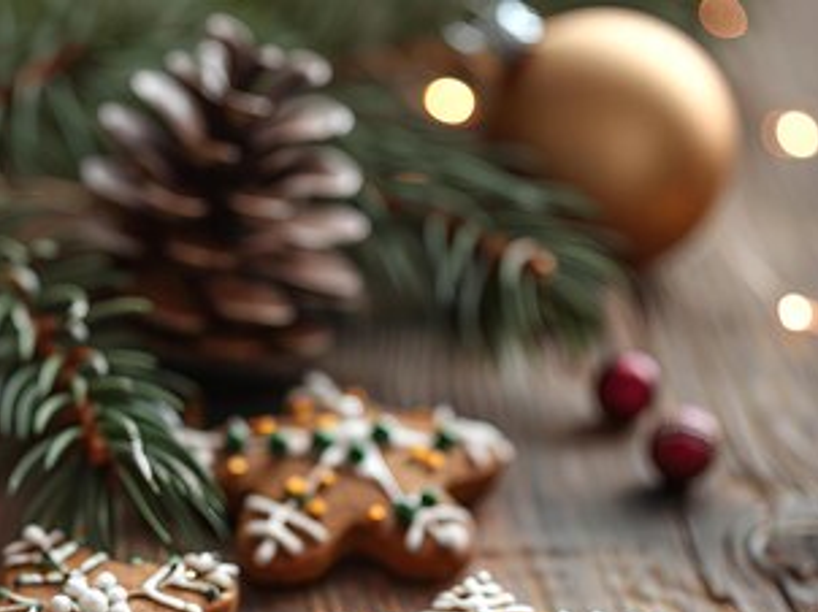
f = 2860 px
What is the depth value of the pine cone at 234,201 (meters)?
0.624 meters or so.
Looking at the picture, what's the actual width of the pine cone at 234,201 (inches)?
That'd be about 2.3 inches.
